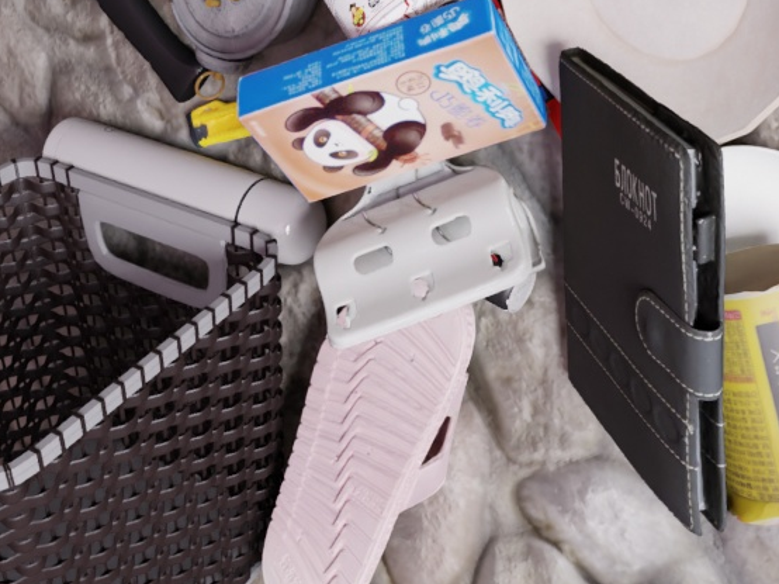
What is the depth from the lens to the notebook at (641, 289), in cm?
66.0
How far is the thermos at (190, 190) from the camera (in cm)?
89.2
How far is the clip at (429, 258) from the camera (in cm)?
76.3
